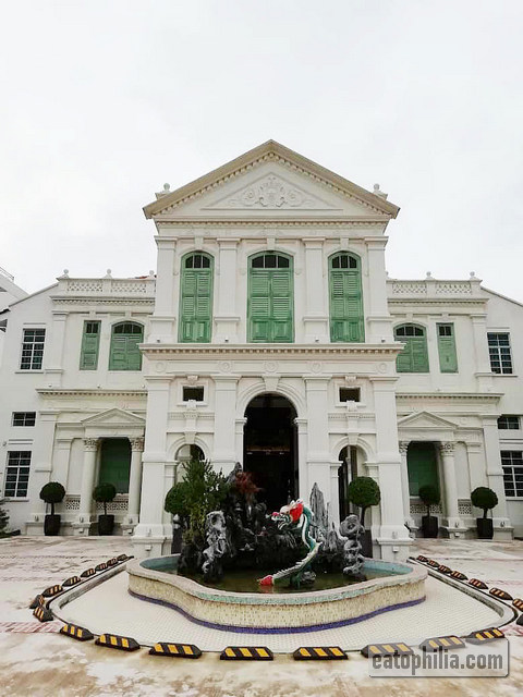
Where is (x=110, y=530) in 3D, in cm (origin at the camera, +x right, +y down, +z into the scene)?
(-618, 747, 2073)

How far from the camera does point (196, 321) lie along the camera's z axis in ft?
54.1

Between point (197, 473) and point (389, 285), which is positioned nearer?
point (197, 473)

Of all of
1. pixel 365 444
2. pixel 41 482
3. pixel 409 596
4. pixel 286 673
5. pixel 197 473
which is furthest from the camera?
pixel 41 482

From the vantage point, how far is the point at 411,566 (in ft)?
35.9

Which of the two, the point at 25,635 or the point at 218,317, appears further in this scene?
the point at 218,317

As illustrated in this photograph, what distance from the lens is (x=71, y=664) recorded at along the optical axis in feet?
21.0

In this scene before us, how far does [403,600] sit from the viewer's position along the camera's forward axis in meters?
9.52

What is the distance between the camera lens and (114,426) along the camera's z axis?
841 inches

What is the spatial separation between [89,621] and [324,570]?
16.5 ft

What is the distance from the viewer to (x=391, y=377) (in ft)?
51.1

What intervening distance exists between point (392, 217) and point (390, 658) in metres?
13.8

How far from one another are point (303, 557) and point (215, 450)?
513 centimetres

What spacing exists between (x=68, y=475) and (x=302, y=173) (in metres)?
15.4

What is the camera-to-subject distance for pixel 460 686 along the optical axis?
583 centimetres

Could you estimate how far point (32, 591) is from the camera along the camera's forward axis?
10609 mm

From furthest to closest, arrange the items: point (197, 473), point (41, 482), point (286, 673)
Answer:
point (41, 482), point (197, 473), point (286, 673)

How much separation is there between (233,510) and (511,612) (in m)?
5.90

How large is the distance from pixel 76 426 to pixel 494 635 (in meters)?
18.3

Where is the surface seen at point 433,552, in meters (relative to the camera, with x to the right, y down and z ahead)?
(5.62, 6.69, 16.59)

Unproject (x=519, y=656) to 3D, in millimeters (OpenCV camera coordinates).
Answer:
(3469, 4143, 6816)

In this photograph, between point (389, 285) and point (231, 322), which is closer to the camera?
point (231, 322)

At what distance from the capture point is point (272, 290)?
16750 millimetres
